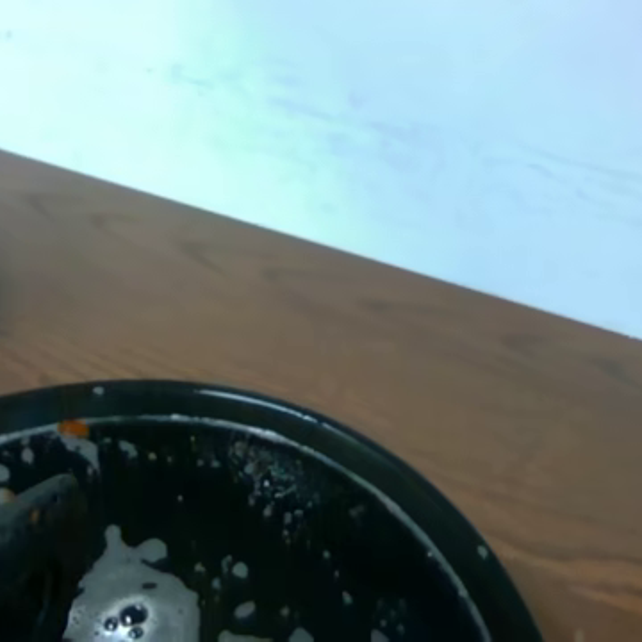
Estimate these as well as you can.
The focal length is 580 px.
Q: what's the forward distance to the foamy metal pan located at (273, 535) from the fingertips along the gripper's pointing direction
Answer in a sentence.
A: Looking down the gripper's axis, the fingertips are behind the foamy metal pan located at (273, 535) by 15.0 centimeters.
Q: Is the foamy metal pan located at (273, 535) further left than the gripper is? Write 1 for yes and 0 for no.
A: 1
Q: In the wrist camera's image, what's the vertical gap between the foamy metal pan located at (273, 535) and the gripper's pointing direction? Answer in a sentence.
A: The up/down offset of the foamy metal pan located at (273, 535) from the tool axis, in the gripper's own frame, is 15.2 centimeters down.
